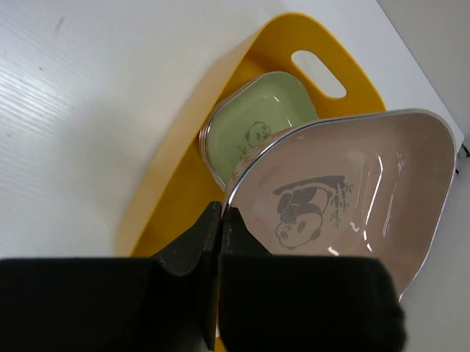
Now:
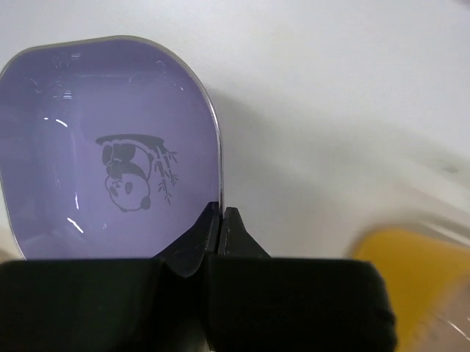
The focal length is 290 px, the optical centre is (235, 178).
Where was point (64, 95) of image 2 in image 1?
out of view
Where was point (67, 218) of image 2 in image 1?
out of view
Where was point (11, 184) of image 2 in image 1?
out of view
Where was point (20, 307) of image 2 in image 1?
on the gripper
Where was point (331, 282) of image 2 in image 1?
on the gripper
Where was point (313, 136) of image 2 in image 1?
out of view
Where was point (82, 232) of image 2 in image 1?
out of view
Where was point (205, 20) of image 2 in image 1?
out of view
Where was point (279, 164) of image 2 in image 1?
out of view
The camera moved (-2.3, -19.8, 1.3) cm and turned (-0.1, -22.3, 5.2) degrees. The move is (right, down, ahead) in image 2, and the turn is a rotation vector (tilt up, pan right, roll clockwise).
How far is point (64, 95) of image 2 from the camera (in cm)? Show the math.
In image 1: out of view, so can't triangulate
Estimated depth ~ 18.3 cm
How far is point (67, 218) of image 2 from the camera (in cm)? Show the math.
In image 1: out of view, so can't triangulate
Estimated depth ~ 19.1 cm
